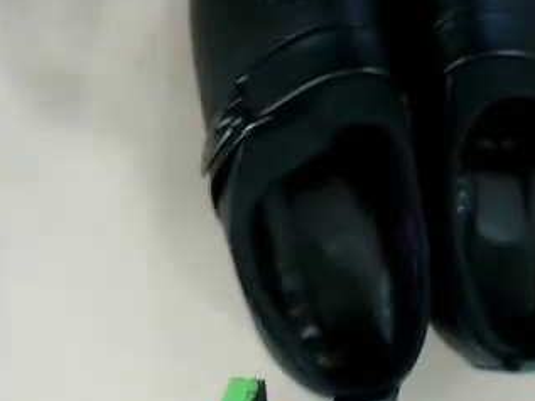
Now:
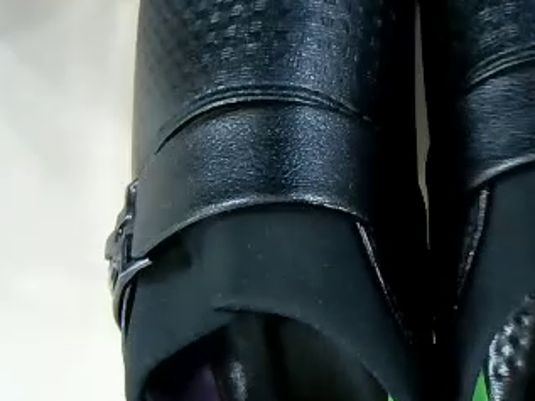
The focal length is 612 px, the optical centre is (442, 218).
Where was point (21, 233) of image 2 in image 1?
[1, 166]
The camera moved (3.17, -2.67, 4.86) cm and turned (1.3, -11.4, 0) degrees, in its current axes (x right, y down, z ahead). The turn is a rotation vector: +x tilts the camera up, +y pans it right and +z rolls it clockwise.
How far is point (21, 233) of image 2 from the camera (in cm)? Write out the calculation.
Match in image 1: (1, 166)
Lens distortion: too large to triangulate
Estimated depth: about 23.9 cm
